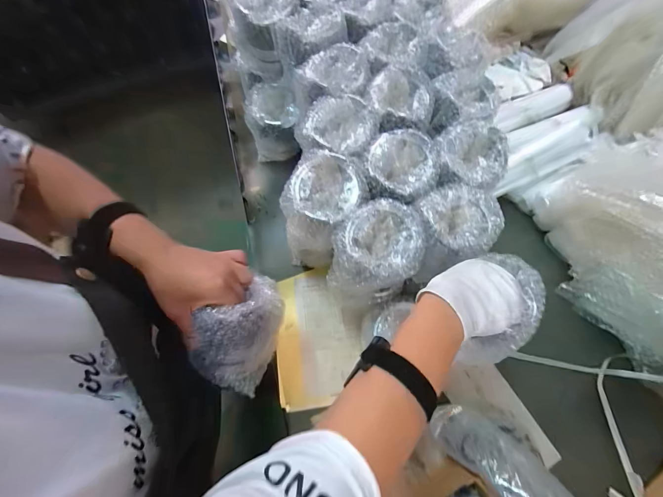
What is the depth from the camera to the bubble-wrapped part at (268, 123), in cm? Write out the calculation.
Edge pixels: (272, 83), (272, 161)
Real span parallel to the image plane ≈ 16.5 cm
Span in pixels = 161 − 83 = 78 px
Focal length ≈ 310 px
Distance = focal length × real span ÷ span in pixels = 310 × 16.5 ÷ 78 = 65.6 cm
